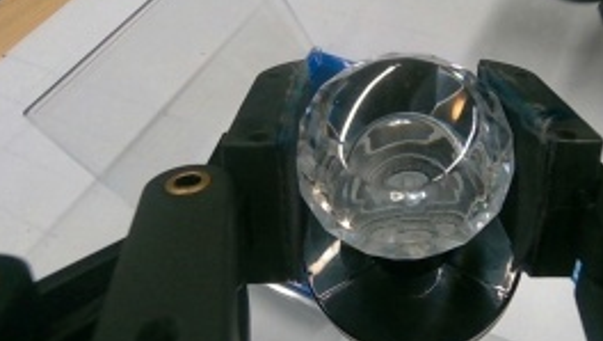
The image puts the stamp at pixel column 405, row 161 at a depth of 9.5cm.
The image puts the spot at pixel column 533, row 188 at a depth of 8.4cm.
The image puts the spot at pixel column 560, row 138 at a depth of 7.6cm.
